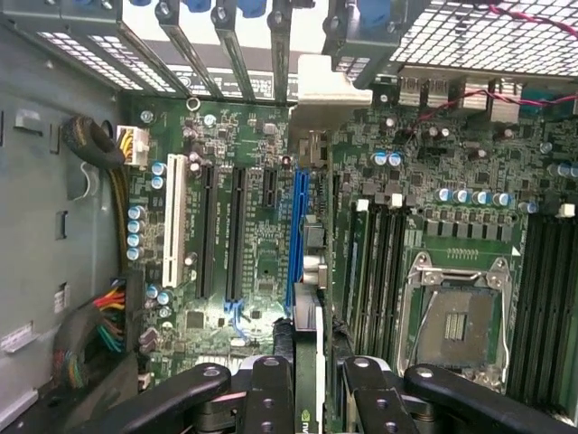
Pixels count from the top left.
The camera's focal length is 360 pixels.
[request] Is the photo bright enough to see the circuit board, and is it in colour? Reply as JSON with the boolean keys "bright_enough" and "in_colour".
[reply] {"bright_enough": true, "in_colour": true}
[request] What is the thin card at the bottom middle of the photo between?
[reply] The black gripper's fingers
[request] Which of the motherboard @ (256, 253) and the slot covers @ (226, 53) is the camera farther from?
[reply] It would be the motherboard.
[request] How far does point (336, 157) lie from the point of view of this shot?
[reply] 23.9 cm.
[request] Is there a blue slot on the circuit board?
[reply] Yes, there is.
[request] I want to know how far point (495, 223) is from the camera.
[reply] Looks like 24.4 cm.
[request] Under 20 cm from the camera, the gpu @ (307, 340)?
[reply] yep
